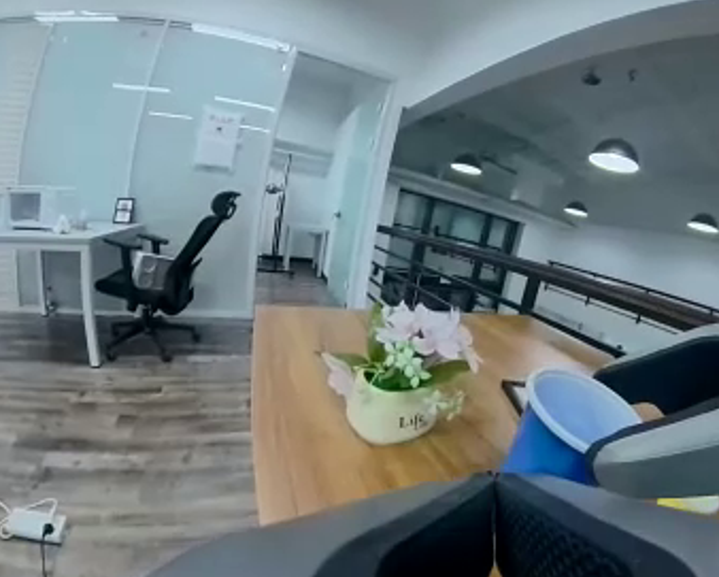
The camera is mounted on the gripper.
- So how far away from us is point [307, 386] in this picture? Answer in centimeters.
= 54.5
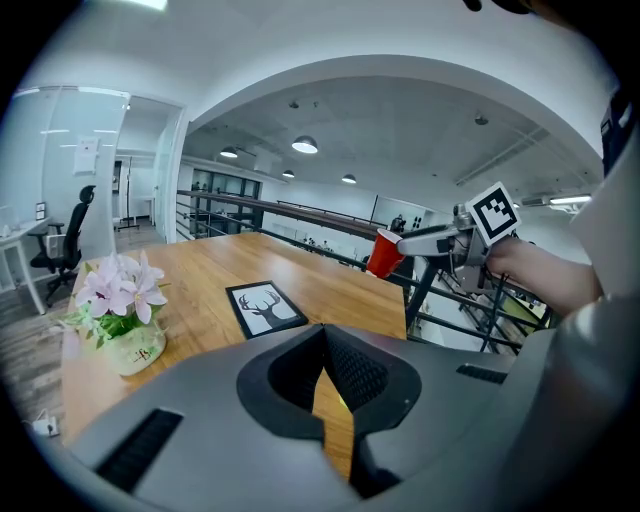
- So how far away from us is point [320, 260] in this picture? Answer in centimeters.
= 81.1
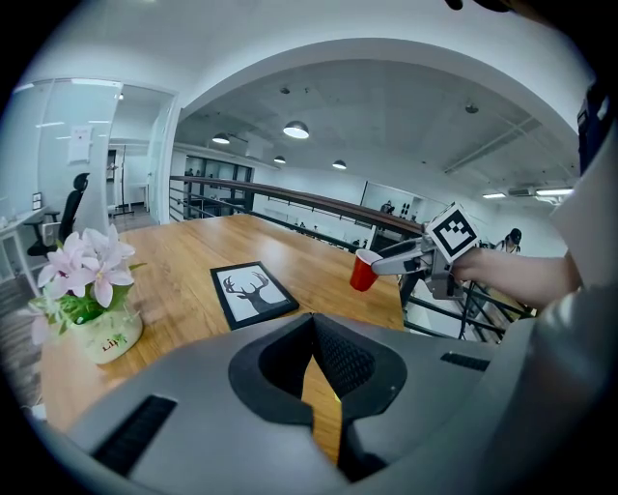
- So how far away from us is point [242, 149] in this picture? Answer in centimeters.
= 473.4
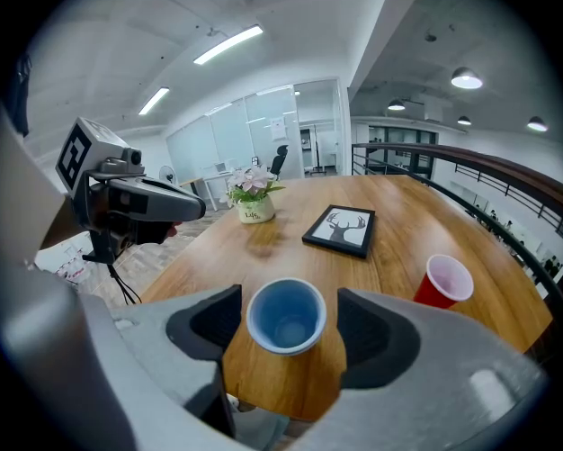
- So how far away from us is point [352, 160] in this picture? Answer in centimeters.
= 257.5
